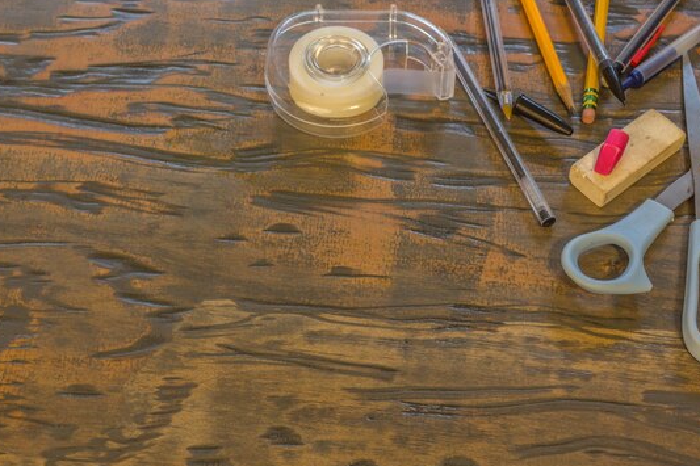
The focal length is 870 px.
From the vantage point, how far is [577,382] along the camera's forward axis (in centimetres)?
57

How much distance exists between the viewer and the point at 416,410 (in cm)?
56

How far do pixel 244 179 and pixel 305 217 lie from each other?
0.06 m

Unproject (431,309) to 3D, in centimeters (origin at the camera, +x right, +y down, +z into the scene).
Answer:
(6, 5, 59)

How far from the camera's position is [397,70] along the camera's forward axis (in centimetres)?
69

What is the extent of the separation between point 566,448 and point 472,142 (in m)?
0.24

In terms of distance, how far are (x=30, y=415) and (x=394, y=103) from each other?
0.35 meters

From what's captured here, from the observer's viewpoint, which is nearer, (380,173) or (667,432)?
(667,432)

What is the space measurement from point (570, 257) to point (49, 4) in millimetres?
481

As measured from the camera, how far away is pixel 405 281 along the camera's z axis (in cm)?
61

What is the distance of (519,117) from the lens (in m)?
0.67

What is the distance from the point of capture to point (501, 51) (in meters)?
0.70

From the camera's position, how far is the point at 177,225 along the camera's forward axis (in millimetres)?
631

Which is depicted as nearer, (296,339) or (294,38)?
(296,339)

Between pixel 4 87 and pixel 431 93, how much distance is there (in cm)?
34

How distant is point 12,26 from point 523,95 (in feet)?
1.39

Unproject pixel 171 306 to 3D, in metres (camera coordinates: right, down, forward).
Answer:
(-0.12, 0.05, 0.60)

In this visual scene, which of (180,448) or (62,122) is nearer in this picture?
(180,448)

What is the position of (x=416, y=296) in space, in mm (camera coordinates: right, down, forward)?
(46, 43, 600)

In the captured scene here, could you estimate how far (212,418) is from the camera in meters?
0.56

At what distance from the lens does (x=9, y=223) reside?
639mm
